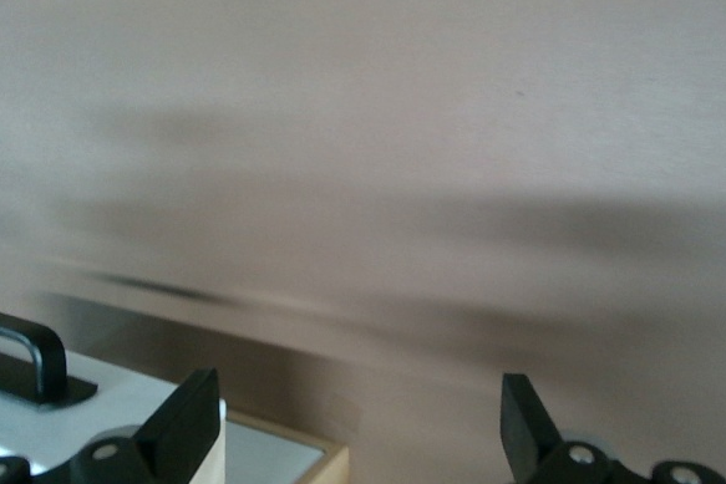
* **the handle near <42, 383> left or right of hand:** Left.
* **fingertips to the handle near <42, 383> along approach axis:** 3.4 inches.
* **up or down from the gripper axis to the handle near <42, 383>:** Down.
